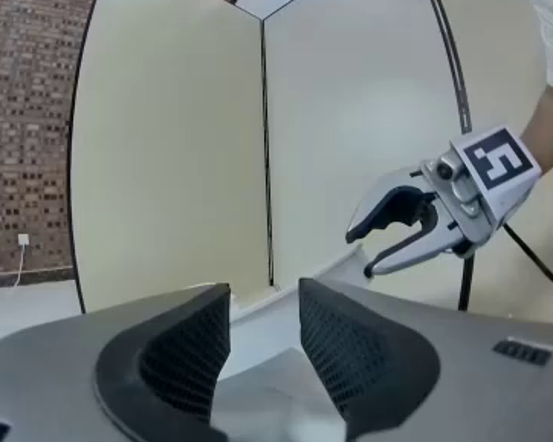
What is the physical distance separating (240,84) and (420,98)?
0.78 m

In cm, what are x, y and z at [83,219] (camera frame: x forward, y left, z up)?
(58.9, 59.6, -2.2)

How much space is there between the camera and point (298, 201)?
3.449 feet

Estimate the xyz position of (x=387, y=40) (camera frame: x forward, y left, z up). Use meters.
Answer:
(0.620, -0.416, 0.629)

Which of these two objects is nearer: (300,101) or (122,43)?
(122,43)

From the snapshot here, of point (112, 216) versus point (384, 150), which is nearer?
point (112, 216)

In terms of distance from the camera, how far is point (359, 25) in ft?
2.18

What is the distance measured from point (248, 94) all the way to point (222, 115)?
0.669ft

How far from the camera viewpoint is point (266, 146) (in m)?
1.12

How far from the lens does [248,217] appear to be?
108.4cm

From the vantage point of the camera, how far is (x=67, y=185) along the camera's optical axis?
543 mm

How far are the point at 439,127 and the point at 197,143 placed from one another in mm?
873

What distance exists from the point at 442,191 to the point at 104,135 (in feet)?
2.79

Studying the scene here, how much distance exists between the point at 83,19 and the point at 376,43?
2556mm

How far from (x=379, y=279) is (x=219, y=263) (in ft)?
2.13

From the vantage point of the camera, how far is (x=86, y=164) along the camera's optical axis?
569 millimetres

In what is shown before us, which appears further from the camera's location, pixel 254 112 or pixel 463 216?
pixel 254 112

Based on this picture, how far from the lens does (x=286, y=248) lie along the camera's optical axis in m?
1.16

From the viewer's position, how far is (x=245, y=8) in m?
1.83

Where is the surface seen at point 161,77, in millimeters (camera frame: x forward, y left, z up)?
(682, 435, 520)

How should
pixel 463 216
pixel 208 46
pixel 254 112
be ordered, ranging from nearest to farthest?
pixel 463 216 < pixel 208 46 < pixel 254 112

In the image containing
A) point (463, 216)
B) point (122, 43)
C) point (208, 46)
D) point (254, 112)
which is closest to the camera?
point (463, 216)

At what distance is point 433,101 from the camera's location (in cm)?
59.0
